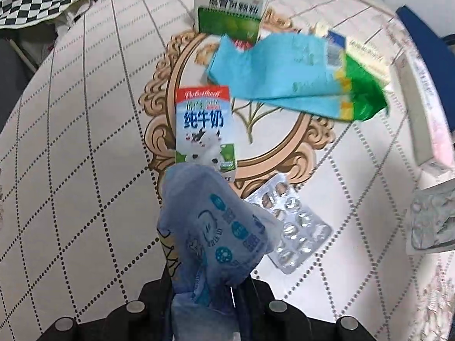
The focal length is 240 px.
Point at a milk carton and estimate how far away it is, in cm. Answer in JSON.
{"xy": [205, 126], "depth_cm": 23.1}
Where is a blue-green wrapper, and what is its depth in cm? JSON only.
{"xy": [296, 77], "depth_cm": 23.9}
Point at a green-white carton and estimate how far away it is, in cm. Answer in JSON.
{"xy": [228, 11], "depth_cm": 24.3}
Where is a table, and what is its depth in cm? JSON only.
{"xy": [67, 176], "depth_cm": 23.4}
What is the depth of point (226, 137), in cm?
22.8
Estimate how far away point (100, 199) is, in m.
0.226
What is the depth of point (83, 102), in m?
0.259
